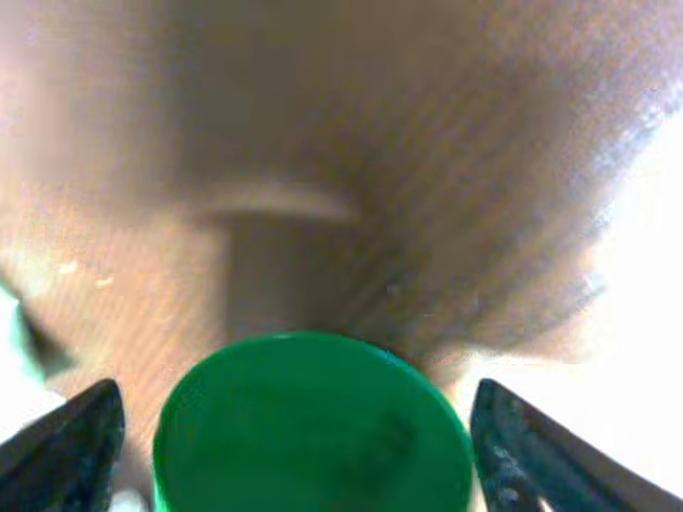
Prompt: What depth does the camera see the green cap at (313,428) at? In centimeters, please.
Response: Around 9.8 centimeters.

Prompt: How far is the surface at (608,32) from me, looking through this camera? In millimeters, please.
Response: Around 81 millimeters.

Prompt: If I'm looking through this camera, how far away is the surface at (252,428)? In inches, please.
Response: Around 3.8 inches.

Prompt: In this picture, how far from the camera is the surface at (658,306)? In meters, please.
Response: Around 0.096 meters.

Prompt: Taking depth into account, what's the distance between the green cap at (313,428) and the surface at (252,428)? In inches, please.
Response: Around 0.5 inches.

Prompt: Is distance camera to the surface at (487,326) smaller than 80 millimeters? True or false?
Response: False.

